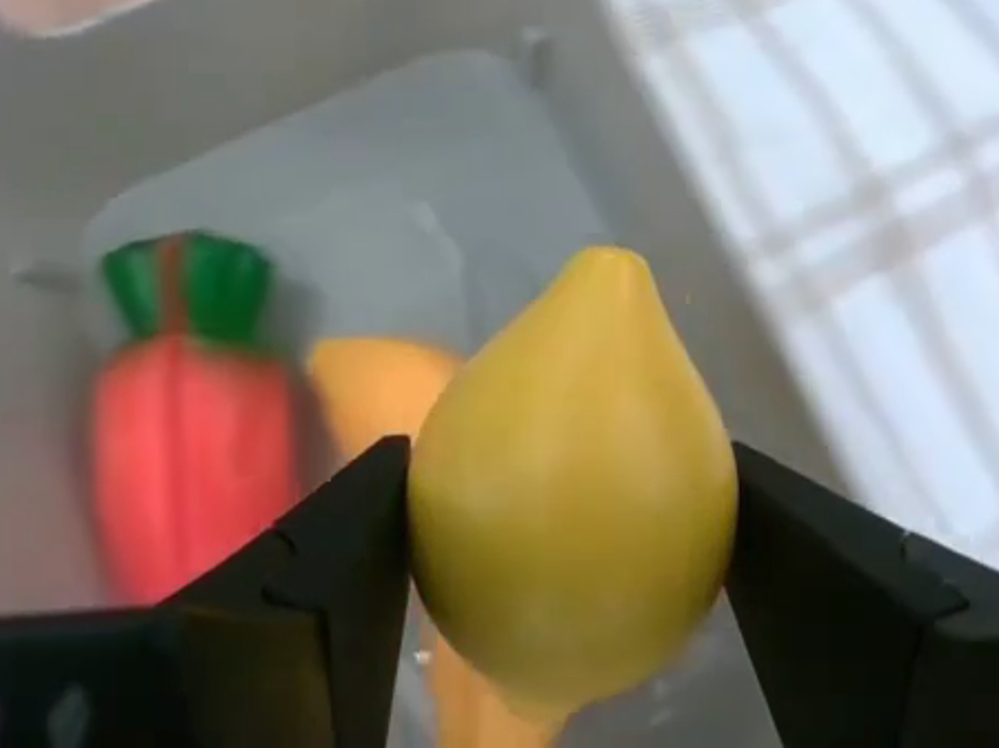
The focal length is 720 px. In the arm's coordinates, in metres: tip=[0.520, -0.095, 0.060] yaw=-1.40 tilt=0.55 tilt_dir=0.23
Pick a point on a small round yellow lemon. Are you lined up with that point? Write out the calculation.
Small round yellow lemon: at (573, 482)
Where the gripper would land: (580, 481)
Gap right in the image ≈ -0.002 m
Gap up in the image ≈ -0.002 m
Image right, in the arm's axes = (cos(yaw), sin(yaw)) = (cos(-1.40), sin(-1.40)) = (0.170, -0.985)
Image up, in the arm's axes = (-sin(yaw), cos(yaw)) = (0.985, 0.170)
Move = gap right × image right + gap up × image up = -0.002 × (0.170, -0.985) + (-0.002) × (0.985, 0.170) = (-0.002, 0.002) m
Goal = tip + move = (0.520, -0.095) + (-0.002, 0.002) = (0.518, -0.093) m
Length of the move = √((-0.002)² + 0.002²) = 0.003 m
Lined up (within 0.02 m)? 0.003 < 0.02, so yes
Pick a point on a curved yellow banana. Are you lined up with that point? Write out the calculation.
Curved yellow banana: at (371, 396)
Where the gripper would land: (580, 481)
Gap right in the image ≈ -0.038 m
Gap up in the image ≈ 0.017 m
Image right, in the arm's axes = (cos(yaw), sin(yaw)) = (cos(-1.40), sin(-1.40)) = (0.170, -0.985)
Image up, in the arm's axes = (-sin(yaw), cos(yaw)) = (0.985, 0.170)
Move = gap right × image right + gap up × image up = -0.038 × (0.170, -0.985) + 0.017 × (0.985, 0.170) = (0.010, 0.040) m
Goal = tip + move = (0.520, -0.095) + (0.010, 0.040) = (0.530, -0.055) m
Length of the move = √(0.010² + 0.040²) = 0.041 m
Lined up (within 0.02 m)? 0.041 ≥ 0.02, so no
